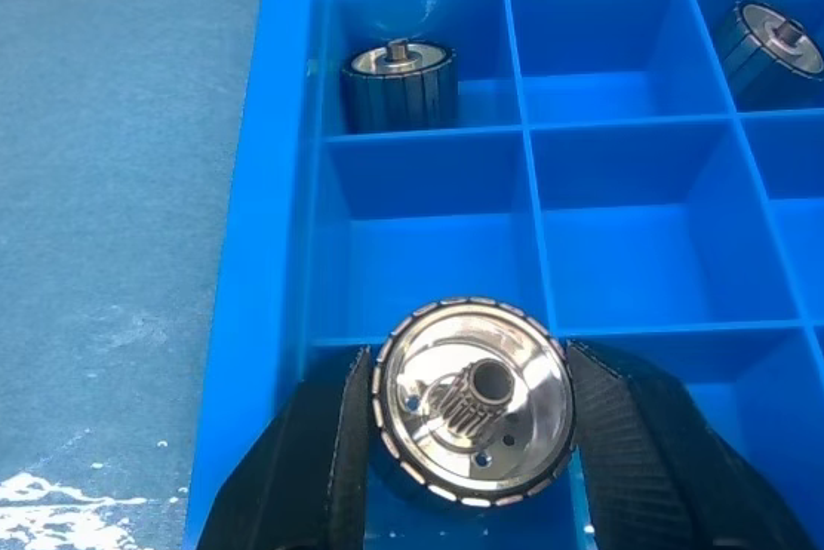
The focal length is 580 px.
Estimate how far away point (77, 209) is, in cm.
19.1
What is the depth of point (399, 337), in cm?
11.1
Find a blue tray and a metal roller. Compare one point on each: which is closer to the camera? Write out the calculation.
Blue tray: at (603, 196), depth ≈ 16.7 cm
Metal roller: at (472, 389), depth ≈ 10.2 cm
Compare the depths: 10.2 < 16.7
Answer: metal roller
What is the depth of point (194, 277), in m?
0.176
